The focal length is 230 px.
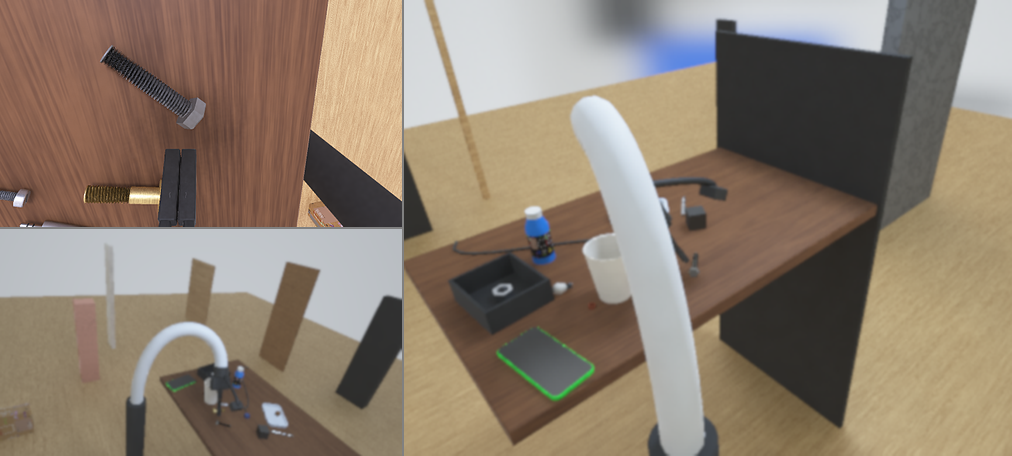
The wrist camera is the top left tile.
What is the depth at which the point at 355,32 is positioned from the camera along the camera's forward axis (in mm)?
1060

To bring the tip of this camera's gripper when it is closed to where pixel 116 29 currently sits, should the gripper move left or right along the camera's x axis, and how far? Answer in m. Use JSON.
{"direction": "left", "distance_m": 0.037}

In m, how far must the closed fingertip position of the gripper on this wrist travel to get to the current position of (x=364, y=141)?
1.559

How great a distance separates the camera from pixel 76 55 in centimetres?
13.1

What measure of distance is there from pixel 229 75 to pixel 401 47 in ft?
4.628

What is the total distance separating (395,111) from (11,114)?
1666 mm

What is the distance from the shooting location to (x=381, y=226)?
0.306 m

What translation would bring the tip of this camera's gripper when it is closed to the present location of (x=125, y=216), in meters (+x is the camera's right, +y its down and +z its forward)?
(-0.049, 0.060, 0.058)

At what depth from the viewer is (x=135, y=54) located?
5.33 inches

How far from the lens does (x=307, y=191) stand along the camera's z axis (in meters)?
1.439

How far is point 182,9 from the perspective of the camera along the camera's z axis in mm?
130

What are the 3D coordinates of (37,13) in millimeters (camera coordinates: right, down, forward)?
(-85, -52, 120)

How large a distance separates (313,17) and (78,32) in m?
0.139

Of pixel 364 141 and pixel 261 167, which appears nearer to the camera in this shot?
pixel 261 167

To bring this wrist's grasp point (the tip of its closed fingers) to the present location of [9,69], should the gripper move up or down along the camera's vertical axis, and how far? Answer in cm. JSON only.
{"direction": "up", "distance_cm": 4.6}

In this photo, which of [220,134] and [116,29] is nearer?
[116,29]

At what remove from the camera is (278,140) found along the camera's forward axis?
17.8cm

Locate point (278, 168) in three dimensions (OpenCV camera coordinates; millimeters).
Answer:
(64, 45, 190)

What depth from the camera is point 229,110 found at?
0.161m

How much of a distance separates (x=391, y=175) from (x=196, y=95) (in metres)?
1.884

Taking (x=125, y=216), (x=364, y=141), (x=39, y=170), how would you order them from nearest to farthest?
(x=39, y=170)
(x=125, y=216)
(x=364, y=141)

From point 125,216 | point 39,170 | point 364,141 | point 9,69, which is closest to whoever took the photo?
point 9,69

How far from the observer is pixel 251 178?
18.9cm

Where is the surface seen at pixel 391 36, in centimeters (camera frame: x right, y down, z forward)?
(91.1, -36.5, 110.1)

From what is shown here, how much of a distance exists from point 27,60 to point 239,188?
170 mm

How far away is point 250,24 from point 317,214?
1.583 metres

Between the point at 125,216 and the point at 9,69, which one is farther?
the point at 125,216
